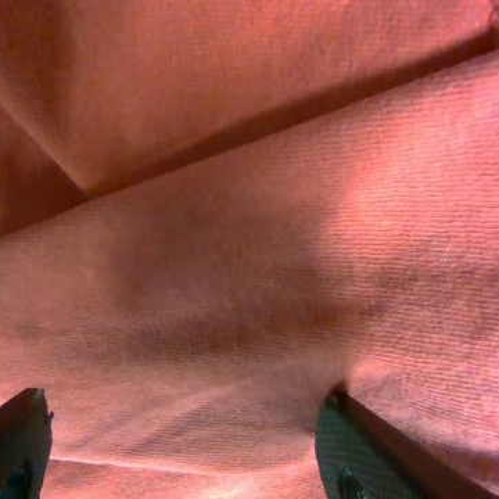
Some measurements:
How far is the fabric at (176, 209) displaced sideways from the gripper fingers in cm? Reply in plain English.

Roughly 0.1 cm left.

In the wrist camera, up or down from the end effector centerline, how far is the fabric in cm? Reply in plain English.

Move 4.1 cm up.

